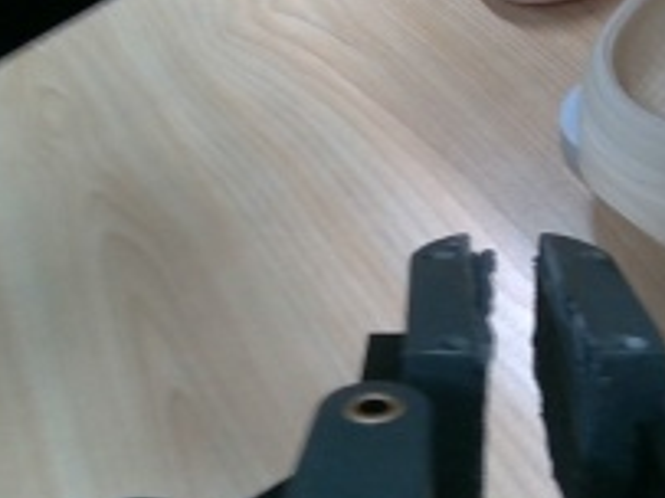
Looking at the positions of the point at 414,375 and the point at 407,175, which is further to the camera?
the point at 407,175

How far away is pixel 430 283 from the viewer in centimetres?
9.0

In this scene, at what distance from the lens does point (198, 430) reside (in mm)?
239

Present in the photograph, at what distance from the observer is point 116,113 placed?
35.8 cm

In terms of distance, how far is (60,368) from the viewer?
0.905ft

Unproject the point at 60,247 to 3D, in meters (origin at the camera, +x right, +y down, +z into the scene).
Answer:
(-0.110, -0.001, 0.315)

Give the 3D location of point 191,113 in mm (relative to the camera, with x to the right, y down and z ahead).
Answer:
(-62, -62, 338)

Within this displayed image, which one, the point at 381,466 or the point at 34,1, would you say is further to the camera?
the point at 34,1

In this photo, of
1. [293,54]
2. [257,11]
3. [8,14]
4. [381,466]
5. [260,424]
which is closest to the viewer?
[381,466]

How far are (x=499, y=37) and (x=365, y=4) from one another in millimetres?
75

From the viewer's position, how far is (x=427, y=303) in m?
0.086

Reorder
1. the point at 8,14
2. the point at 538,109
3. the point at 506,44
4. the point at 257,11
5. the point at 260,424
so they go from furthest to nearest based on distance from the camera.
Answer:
1. the point at 8,14
2. the point at 257,11
3. the point at 506,44
4. the point at 538,109
5. the point at 260,424

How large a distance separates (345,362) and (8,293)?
0.509 feet

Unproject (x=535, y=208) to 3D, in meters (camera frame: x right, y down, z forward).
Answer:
(0.071, -0.014, 0.241)

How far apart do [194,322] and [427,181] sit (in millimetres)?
98

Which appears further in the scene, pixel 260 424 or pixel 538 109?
pixel 538 109

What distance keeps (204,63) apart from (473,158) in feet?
0.516

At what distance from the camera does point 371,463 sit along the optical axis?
0.206 ft

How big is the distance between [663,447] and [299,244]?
0.208 metres

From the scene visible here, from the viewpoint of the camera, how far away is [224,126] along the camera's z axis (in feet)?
1.066

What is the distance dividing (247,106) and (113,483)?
16.7 cm

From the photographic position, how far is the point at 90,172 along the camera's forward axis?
33.8cm

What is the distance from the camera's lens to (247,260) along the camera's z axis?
27.4cm
